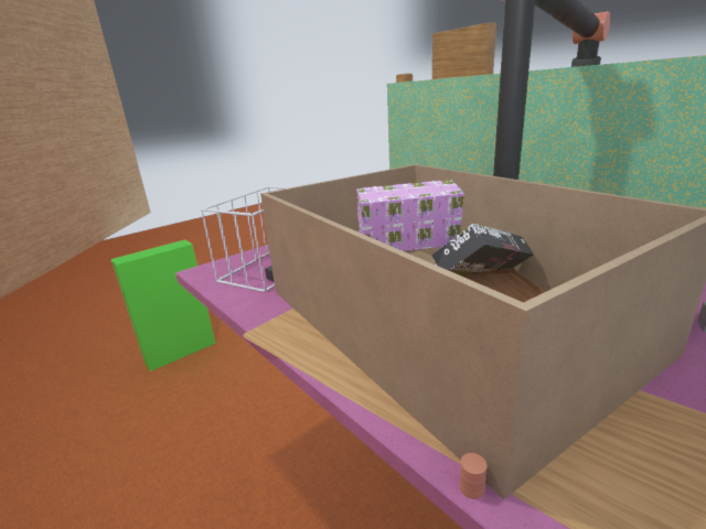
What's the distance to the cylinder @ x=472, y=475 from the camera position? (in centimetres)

40.1

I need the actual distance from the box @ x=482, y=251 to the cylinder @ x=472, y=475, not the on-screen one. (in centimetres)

33.6

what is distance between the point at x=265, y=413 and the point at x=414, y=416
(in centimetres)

139.1

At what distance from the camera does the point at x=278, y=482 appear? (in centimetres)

143.5

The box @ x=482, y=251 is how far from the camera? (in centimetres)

63.1

